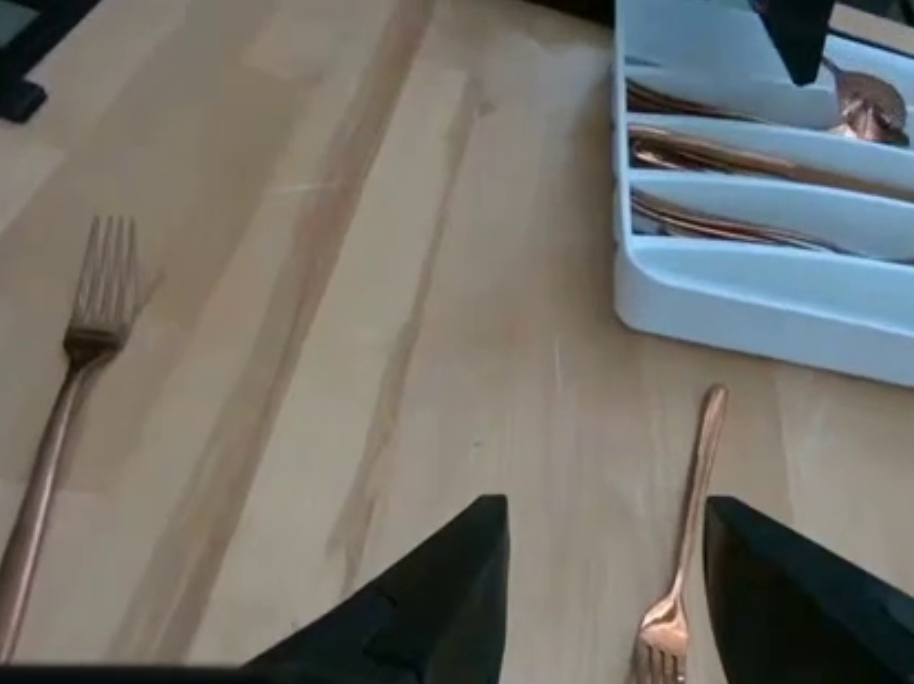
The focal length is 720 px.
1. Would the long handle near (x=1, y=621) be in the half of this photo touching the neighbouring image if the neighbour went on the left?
yes
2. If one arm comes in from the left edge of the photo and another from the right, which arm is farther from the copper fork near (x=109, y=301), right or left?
right
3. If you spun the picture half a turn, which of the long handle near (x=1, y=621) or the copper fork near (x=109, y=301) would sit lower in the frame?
the copper fork
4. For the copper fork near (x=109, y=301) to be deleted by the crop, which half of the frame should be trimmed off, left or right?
left
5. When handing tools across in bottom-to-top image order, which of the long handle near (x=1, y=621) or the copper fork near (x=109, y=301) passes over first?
the long handle
